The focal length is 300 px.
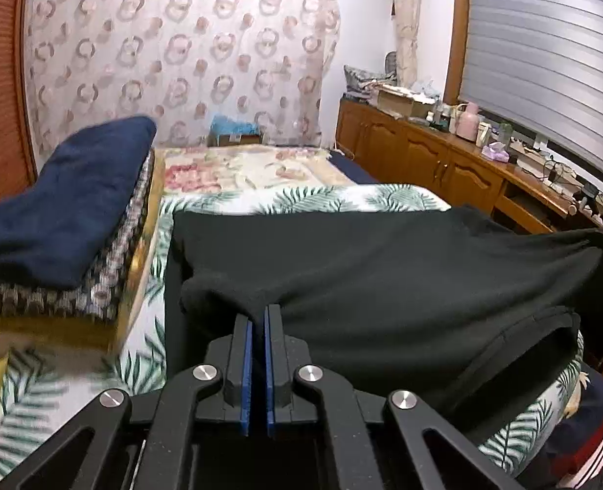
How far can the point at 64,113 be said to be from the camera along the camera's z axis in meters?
1.42

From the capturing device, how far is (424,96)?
5.896 feet

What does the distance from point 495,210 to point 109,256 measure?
5.225 ft

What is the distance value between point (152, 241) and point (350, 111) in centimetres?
223.9

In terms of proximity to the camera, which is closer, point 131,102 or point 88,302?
point 88,302

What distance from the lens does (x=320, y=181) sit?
4.135 ft

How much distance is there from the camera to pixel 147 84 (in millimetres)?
1606

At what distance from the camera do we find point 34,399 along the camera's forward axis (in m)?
0.14

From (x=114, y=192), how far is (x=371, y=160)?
205.2cm

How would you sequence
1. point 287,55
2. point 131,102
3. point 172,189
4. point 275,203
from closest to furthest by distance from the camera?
point 275,203, point 172,189, point 131,102, point 287,55

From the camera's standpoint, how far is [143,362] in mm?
197

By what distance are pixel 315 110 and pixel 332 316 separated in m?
2.30

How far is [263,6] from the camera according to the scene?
1.61 m

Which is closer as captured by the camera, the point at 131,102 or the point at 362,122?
the point at 131,102

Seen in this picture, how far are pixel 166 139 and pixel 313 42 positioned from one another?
1296 millimetres

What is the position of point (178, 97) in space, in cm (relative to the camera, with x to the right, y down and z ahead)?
(-80.0, -100.2, 175.5)

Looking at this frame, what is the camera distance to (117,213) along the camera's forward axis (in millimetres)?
243

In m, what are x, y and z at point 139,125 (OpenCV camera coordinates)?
(-0.199, -0.153, 0.321)

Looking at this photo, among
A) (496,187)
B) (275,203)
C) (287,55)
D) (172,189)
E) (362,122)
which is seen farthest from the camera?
(362,122)

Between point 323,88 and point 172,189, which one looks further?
point 323,88

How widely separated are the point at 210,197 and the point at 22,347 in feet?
1.07

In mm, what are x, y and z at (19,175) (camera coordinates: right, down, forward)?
(-1035, -266, 744)

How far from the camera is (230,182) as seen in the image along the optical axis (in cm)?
113.6
